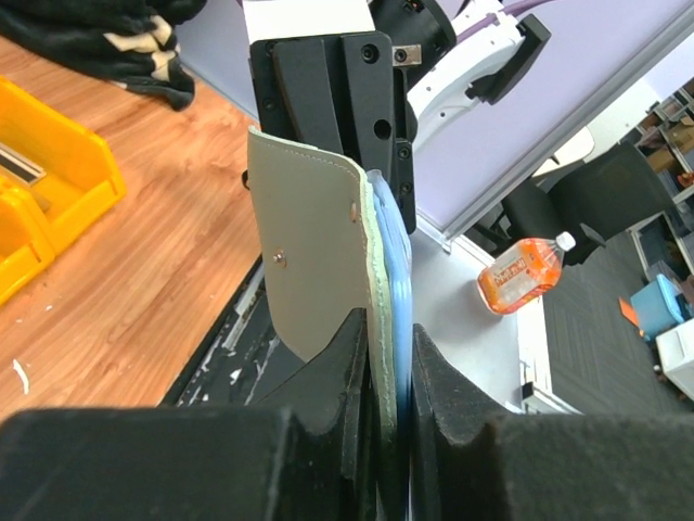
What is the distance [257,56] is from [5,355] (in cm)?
38.3

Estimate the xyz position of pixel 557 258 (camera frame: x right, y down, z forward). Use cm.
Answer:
(38.7, -0.3, 82.4)

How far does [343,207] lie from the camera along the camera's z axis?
14.3cm

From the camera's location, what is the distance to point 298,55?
0.20 metres

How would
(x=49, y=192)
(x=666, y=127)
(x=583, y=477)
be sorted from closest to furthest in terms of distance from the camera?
(x=583, y=477), (x=49, y=192), (x=666, y=127)

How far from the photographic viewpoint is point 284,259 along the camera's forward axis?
6.93 inches

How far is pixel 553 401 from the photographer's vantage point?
0.81 meters

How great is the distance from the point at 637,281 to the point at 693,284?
1.600 ft

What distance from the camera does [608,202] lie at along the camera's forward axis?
235.8cm

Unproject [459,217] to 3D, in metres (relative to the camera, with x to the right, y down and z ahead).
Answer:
(0.232, -0.088, 0.948)

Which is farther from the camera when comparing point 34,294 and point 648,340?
point 648,340

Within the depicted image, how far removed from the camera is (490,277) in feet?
2.94

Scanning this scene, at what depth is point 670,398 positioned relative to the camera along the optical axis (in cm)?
302.0

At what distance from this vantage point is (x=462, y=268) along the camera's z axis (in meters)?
0.95

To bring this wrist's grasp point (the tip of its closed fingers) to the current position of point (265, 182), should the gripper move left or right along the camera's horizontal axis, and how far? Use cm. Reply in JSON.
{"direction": "left", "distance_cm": 4.2}

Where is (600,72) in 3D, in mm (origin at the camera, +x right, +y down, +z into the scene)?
(404, -301, 709)

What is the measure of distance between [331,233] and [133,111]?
648 mm

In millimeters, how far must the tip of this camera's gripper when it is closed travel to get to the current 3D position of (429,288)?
711

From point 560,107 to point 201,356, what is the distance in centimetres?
67.5

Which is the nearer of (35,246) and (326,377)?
(326,377)

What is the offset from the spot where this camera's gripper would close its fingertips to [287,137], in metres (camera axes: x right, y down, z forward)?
(-0.040, -0.075, 0.066)

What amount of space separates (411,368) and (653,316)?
4046 millimetres

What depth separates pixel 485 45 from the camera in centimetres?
41.8

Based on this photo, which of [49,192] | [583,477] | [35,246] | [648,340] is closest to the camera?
[583,477]

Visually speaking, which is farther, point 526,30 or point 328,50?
point 526,30

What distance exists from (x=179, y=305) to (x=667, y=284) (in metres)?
4.06

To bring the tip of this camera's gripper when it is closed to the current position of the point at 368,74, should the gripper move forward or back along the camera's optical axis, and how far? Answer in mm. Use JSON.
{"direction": "forward", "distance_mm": 55}
